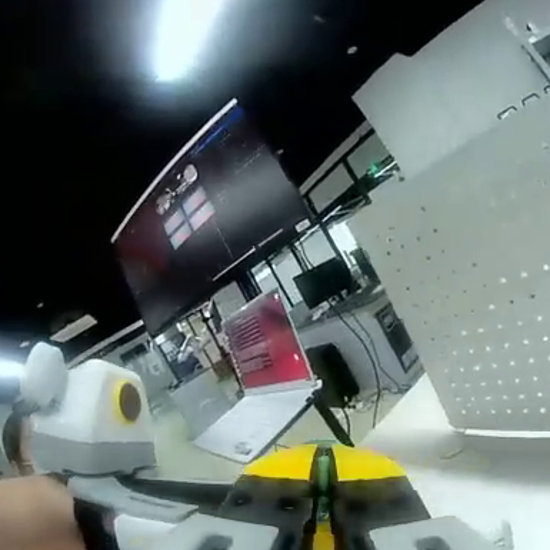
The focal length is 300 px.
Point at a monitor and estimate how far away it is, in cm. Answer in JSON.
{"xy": [325, 280], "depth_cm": 298.3}
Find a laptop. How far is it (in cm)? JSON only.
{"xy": [277, 380], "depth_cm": 75.9}
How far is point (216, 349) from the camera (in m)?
4.490
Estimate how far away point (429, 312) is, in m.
0.369
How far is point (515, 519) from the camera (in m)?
0.214
